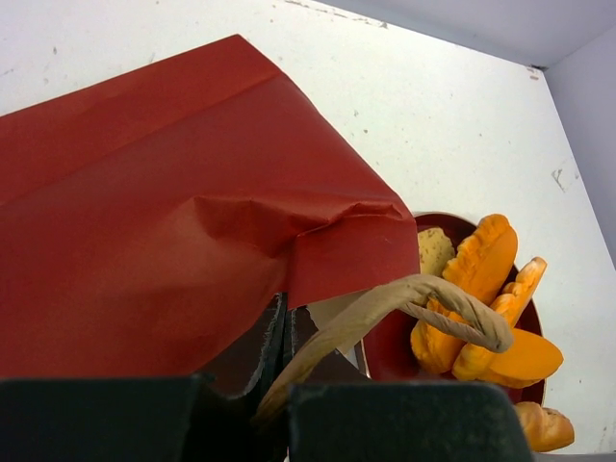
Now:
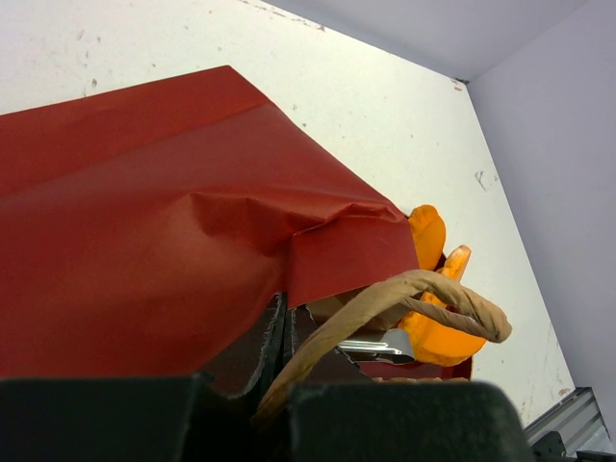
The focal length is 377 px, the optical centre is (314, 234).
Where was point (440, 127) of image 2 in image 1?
[512, 123]
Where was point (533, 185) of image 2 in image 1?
out of view
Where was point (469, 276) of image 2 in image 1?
[542, 287]
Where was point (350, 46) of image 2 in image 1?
[415, 42]
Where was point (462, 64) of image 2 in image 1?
[540, 50]
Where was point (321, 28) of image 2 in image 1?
[384, 25]
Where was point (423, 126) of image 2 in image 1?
[493, 123]
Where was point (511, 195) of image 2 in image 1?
[595, 195]
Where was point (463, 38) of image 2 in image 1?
[542, 22]
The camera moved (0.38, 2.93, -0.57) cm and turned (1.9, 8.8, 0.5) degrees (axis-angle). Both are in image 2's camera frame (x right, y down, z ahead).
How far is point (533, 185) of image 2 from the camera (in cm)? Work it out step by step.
Match in image 1: out of view, so can't triangulate
Depth ≈ 81.6 cm
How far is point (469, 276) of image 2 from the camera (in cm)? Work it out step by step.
Match in image 1: (542, 287)
Lens distortion: small
Corrected for the turn = (542, 287) rotated by (-1.9, -8.8, -0.5) degrees = (470, 294)
Disparity in y = 294 - 276 = 18 px
Pixels from centre = 294 - 234 = 60 px
Depth = (focal length · move down - pixels from centre · move ahead) / disparity = (377 · 2.93 - 60 · (-0.57)) / 18 = (1104.61 - (-34.2)) / 18 = 1138.81 / 18 = 63.3 cm
